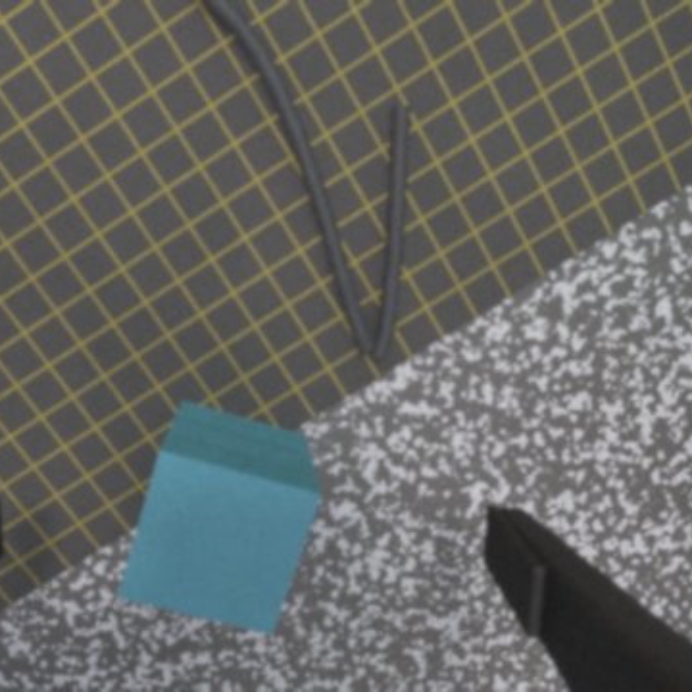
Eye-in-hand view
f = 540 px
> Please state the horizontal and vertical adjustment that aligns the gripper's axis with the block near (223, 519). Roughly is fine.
3 millimetres to the left, 2 millimetres up
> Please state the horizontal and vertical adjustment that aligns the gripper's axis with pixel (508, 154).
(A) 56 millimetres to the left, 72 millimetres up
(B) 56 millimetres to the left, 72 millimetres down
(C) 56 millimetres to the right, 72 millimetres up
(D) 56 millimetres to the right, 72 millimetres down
C
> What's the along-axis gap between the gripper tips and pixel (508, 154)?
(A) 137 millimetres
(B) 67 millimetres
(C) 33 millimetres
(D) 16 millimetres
C
